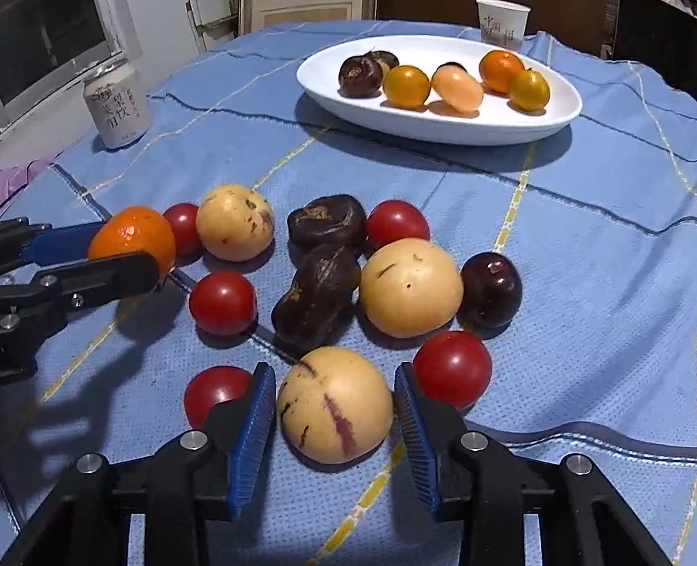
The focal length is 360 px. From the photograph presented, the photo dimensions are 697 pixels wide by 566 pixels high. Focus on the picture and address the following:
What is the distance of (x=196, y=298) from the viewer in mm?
145

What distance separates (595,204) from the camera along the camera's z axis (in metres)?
0.198

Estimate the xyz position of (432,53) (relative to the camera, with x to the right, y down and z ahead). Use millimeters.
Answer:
(98, -262, 347)

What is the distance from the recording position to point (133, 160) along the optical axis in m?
0.287

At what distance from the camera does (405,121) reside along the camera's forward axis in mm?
210

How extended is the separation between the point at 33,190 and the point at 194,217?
306mm

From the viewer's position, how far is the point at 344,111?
0.231 metres

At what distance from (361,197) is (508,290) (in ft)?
0.360

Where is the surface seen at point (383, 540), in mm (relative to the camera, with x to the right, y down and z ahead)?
(13, 87, 100)

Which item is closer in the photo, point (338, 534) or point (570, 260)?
point (338, 534)

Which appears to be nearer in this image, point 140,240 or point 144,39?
point 140,240

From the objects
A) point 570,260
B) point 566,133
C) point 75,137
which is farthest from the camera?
point 75,137

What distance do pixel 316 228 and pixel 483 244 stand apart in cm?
8.8

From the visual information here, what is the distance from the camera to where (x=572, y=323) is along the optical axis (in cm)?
14.8

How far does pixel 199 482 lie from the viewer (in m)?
0.064

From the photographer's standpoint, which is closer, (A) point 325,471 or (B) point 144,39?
(A) point 325,471

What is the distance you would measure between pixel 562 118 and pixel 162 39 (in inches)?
59.25

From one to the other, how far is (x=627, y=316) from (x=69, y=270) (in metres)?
0.247

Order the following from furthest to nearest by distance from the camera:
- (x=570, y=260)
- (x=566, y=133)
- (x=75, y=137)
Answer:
(x=75, y=137), (x=566, y=133), (x=570, y=260)

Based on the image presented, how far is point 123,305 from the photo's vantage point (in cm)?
17.7

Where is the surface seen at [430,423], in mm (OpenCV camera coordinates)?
(21, 36, 87)

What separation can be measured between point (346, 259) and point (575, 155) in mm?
227

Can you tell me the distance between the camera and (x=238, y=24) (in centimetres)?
132.8
